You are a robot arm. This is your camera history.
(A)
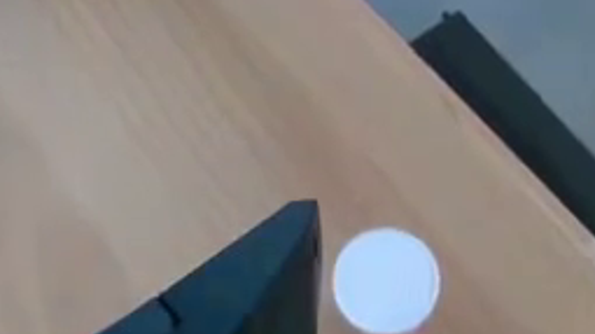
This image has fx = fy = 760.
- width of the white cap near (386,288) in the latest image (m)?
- 0.028 metres.
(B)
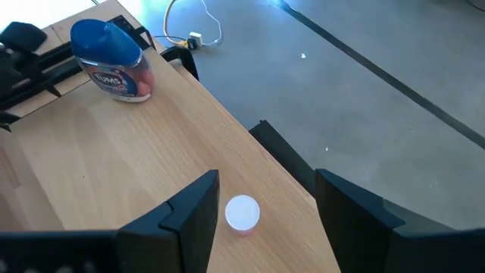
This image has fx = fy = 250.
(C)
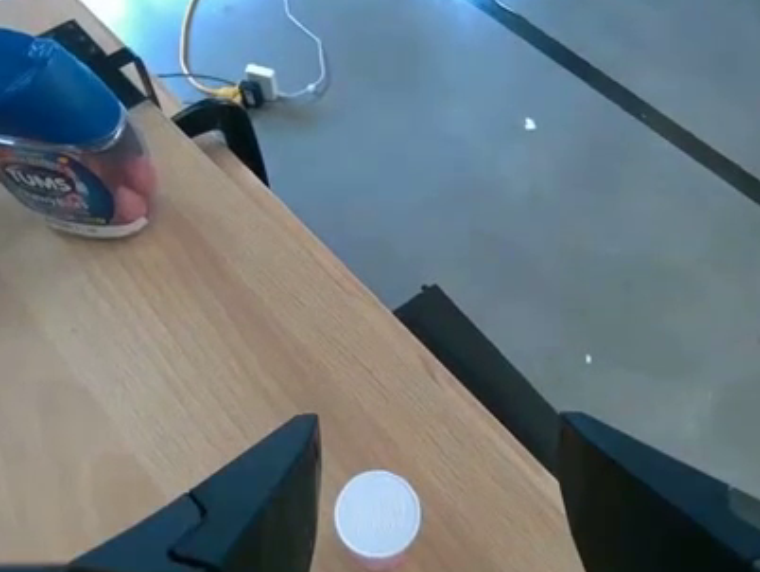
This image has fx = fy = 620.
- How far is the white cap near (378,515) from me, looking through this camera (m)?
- 0.185 metres.
